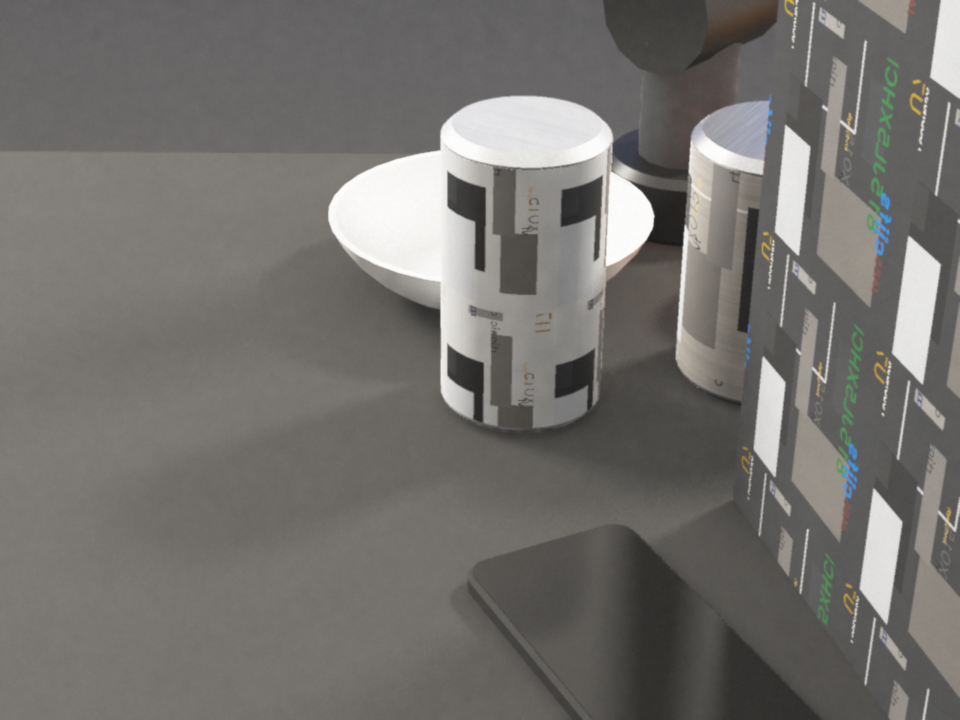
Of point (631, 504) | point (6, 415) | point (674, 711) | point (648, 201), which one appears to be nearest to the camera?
point (674, 711)

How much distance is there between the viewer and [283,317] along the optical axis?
32.25 inches

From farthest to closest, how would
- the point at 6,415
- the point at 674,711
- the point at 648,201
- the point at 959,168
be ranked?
the point at 648,201 > the point at 6,415 > the point at 674,711 > the point at 959,168

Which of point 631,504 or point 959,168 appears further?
point 631,504

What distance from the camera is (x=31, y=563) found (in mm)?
654

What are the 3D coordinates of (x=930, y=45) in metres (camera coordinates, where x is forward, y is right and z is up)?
(0.505, 0.125, 0.087)

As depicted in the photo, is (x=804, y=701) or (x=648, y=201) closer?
(x=804, y=701)

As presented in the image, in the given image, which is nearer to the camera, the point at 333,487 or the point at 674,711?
the point at 674,711

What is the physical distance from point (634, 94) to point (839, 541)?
2395 millimetres

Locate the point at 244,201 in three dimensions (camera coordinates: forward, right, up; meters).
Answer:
(0.928, -0.120, 0.081)

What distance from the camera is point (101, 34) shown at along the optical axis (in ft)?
10.405

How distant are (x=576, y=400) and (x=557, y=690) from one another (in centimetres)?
17.2

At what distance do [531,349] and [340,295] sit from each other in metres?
0.155

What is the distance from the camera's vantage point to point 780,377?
2.083ft

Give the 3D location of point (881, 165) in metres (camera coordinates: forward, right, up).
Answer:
(0.542, 0.119, 0.058)

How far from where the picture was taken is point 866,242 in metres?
0.558

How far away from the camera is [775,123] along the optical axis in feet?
2.009

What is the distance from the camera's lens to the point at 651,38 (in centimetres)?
84.7

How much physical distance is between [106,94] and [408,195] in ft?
7.032

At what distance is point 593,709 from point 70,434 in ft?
0.873

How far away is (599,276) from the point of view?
28.17 inches

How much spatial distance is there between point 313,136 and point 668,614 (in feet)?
7.299

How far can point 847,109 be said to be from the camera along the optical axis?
22.00 inches
